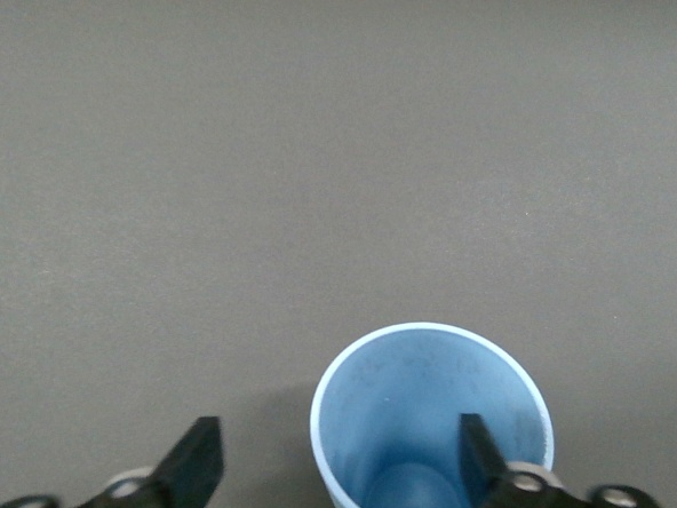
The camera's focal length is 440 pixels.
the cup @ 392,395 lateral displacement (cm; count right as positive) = 2
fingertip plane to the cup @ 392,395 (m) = 0.02
